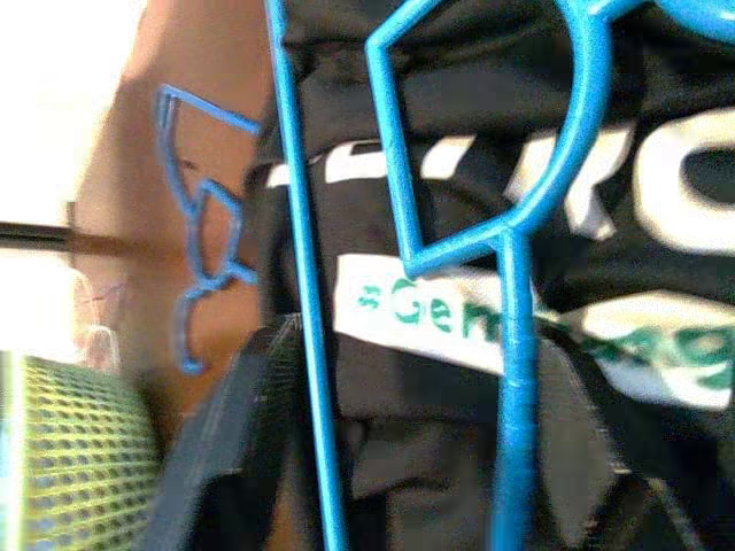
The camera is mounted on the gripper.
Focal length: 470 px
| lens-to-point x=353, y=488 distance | 14 cm |
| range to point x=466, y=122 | 13 cm |
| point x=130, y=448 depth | 33 cm |
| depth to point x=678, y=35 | 9 cm |
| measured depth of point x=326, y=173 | 16 cm |
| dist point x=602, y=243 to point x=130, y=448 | 35 cm |
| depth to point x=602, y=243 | 10 cm |
